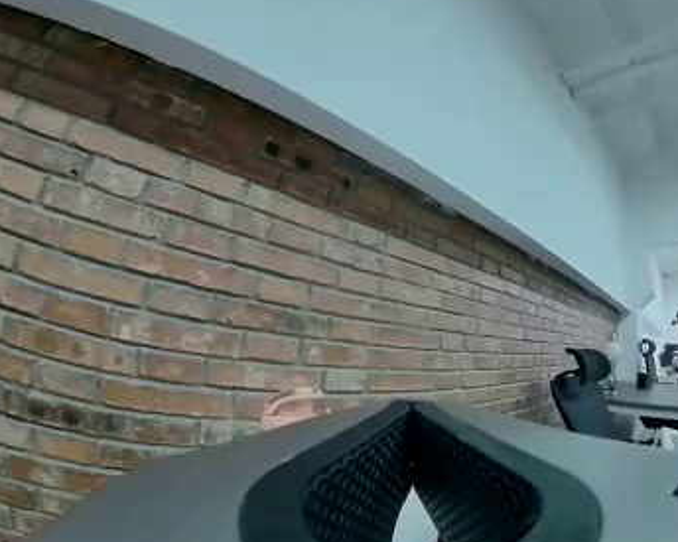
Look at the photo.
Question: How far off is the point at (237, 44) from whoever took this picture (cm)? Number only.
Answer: 48.4

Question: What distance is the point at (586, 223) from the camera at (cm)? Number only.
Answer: 135.9

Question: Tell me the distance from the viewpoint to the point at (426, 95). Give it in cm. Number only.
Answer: 72.2

